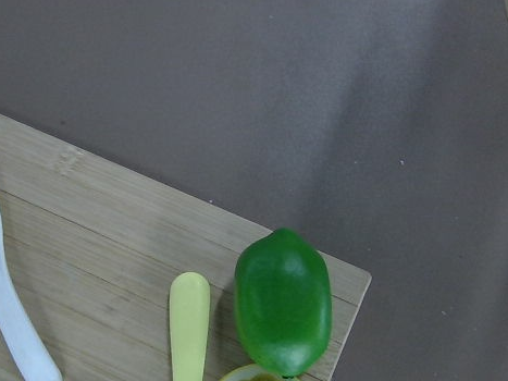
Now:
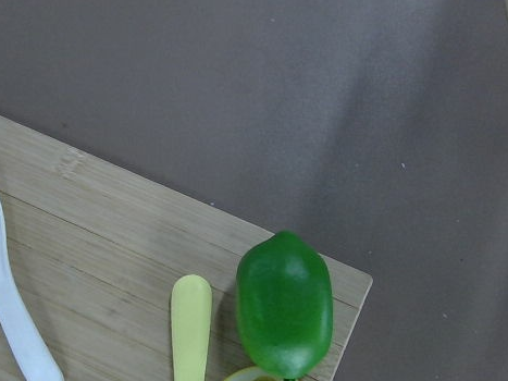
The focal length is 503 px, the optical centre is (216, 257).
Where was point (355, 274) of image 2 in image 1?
[353, 272]
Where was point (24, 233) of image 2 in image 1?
[22, 231]
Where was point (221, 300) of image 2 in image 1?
[219, 298]
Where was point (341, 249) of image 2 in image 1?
[339, 247]
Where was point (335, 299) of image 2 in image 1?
[334, 297]
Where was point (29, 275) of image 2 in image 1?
[28, 273]
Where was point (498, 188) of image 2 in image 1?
[497, 185]
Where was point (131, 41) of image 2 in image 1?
[129, 39]
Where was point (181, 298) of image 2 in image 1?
[179, 296]
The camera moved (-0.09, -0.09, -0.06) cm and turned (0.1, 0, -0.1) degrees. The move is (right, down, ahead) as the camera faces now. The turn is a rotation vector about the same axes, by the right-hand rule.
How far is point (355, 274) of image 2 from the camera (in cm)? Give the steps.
In image 1: (353, 272)
Lens distortion: small
With the camera's turn undone = (353, 272) rotated by (-0.1, 0, 0.1) degrees = (353, 273)
Parallax in x = 353 - 355 = -2 px, too small to triangulate
Depth ≈ 28.0 cm
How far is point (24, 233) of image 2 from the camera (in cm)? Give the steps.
In image 1: (22, 231)
Lens distortion: small
With the camera's turn undone = (22, 231) rotated by (-0.1, 0, 0.1) degrees = (22, 232)
Parallax in x = 22 - 24 = -2 px, too small to triangulate
Depth ≈ 28.9 cm
